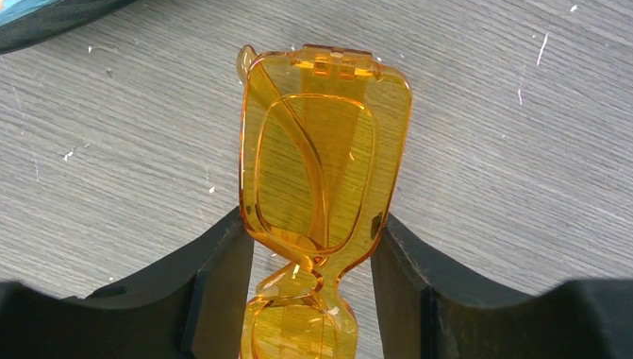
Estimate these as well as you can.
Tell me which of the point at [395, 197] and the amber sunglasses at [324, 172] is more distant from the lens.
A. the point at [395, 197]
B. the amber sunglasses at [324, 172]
A.

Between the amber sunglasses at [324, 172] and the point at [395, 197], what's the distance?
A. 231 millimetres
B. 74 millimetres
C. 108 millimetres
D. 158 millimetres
C.

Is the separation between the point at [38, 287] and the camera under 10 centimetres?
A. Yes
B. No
B.

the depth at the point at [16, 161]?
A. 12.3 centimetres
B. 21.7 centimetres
B.

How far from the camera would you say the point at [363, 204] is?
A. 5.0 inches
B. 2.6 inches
A.

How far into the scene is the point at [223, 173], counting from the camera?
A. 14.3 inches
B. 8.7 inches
B.

